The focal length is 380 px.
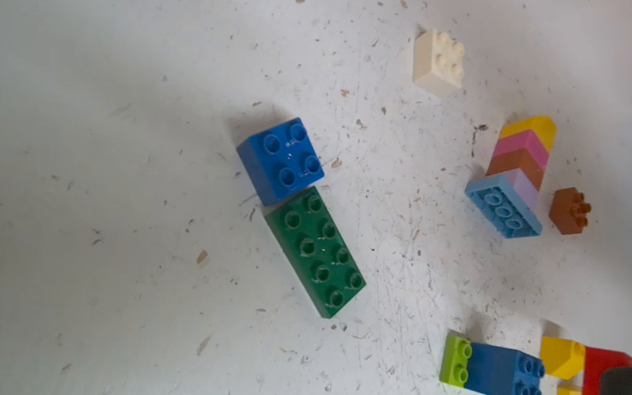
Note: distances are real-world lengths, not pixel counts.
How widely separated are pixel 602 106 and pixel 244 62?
0.45 metres

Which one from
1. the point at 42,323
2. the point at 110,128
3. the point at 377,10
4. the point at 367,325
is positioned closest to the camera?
the point at 42,323

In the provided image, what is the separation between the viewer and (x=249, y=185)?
205mm

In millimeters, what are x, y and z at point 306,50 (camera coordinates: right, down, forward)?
(-4, -79, 234)

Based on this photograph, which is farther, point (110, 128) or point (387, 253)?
point (387, 253)

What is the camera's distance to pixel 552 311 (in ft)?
1.08

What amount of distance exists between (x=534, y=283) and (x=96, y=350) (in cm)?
33.3

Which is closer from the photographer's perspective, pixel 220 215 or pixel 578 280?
pixel 220 215

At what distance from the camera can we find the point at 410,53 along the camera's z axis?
27.9 centimetres

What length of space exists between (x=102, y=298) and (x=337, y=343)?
11.9 centimetres

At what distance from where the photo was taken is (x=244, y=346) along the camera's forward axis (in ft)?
0.62

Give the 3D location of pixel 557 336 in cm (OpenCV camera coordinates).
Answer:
(23.4, 12.6, 32.7)

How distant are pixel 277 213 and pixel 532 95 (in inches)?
11.68

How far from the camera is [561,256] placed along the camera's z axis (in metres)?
0.35

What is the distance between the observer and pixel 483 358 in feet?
0.80

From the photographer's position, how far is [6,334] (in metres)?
0.15

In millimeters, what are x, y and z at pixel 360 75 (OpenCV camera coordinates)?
(30, -73, 252)

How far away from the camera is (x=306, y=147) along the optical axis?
0.664 feet

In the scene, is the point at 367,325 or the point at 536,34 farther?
the point at 536,34

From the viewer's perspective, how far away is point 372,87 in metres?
0.26

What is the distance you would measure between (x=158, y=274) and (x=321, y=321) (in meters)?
0.09

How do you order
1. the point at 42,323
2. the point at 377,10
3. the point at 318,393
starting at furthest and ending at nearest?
the point at 377,10 → the point at 318,393 → the point at 42,323

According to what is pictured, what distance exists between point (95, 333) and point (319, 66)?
174 millimetres
